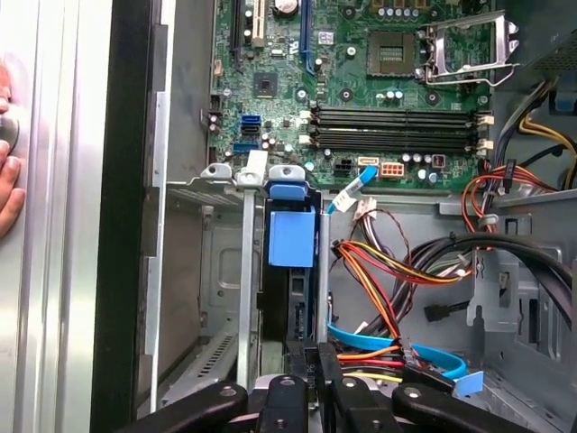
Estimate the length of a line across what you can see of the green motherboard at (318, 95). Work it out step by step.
Actual size ≈ 24.0 cm
Edges: (212, 95), (489, 95)
Size in the image = 489 - 212 = 277 px
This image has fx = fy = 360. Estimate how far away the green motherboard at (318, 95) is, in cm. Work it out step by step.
Depth = focal length · actual size / size in the image = 360 · 24.0 / 277 = 31.2 cm
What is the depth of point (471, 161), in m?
0.31
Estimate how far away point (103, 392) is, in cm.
15.5
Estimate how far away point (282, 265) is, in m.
0.17
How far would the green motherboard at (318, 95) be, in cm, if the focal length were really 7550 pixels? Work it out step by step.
Depth = focal length · actual size / size in the image = 7550 · 24.0 / 277 = 654.2 cm
